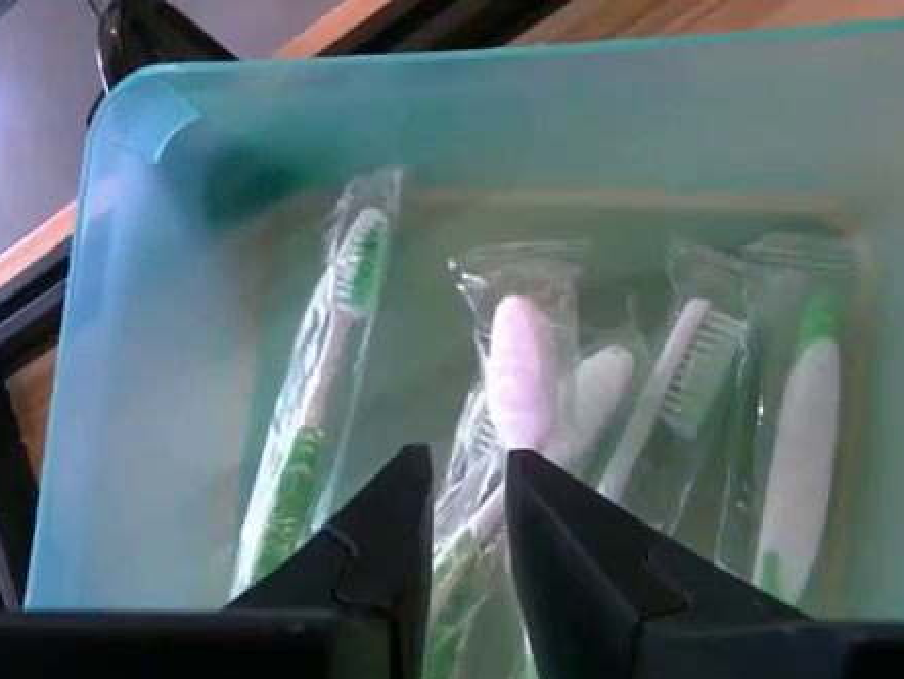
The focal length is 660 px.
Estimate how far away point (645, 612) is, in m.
0.059
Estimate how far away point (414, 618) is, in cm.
7.4
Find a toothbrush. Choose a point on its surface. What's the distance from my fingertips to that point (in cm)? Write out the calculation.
Where the fingertips would meet: at (468, 488), depth ≈ 11.0 cm
Toothbrush: at (796, 502), depth ≈ 14.8 cm
Forward = object depth - fingertip depth = 14.8 - 11.0 = 3.8 cm
Right of the fingertips ≈ 7.8 cm
Down from the fingertips ≈ 1.0 cm
Distance = sqrt(forward^2 + right^2 + down^2) = sqrt(3.8^2 + 7.8^2 + 1.0^2) = 8.7 cm
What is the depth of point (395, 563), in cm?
6.8
